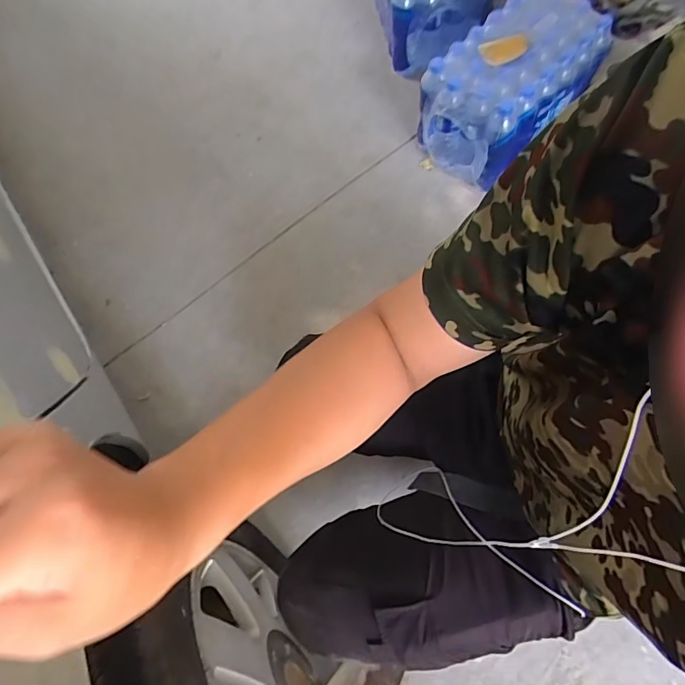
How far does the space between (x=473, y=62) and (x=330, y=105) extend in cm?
38.6

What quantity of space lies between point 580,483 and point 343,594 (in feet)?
1.203

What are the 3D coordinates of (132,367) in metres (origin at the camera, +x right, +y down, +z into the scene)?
(-0.464, 0.055, 1.040)

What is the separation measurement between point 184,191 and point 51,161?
347mm

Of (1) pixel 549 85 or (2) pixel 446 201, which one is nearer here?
(1) pixel 549 85

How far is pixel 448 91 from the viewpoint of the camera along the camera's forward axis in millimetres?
1024

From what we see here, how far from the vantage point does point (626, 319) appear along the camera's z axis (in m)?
0.242

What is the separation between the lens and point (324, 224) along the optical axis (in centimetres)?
114.8

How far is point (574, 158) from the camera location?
24.7 centimetres

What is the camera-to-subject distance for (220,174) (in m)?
1.228

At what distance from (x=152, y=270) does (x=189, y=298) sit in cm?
11.0

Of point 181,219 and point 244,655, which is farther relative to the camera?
point 181,219

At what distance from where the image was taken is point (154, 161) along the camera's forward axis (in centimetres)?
121.7

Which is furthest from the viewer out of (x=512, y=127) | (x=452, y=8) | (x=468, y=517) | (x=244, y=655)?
(x=452, y=8)

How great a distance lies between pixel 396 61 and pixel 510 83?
398mm

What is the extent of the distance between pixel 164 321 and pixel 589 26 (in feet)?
3.985

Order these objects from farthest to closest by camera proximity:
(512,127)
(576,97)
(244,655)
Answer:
(576,97), (512,127), (244,655)

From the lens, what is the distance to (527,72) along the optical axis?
1.027m

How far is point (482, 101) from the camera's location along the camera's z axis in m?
1.016

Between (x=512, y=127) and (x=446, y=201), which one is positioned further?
(x=446, y=201)

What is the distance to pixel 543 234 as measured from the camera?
0.266 metres

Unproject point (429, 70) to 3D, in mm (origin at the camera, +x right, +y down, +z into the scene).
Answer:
(195, -609, 1035)

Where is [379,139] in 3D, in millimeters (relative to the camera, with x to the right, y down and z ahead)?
(97, -540, 1232)
